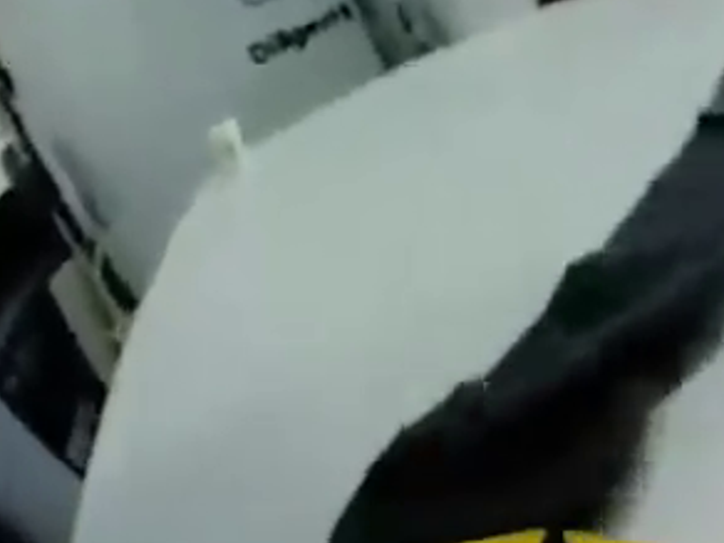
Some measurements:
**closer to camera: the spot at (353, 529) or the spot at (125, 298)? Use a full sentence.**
In this photo, of the spot at (353, 529) and the spot at (125, 298), the one closer to the camera is the spot at (353, 529).

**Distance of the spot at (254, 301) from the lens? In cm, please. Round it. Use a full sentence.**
Looking through the camera, the spot at (254, 301) is about 38 cm away.

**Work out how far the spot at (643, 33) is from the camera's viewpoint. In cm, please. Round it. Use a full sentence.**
The spot at (643, 33) has a depth from the camera of 52 cm.

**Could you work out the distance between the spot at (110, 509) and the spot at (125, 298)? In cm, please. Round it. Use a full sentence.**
Between the spot at (110, 509) and the spot at (125, 298), the distance is 249 cm.

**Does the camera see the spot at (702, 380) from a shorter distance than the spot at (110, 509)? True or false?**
true

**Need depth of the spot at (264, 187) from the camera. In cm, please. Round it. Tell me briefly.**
The depth of the spot at (264, 187) is 68 cm.

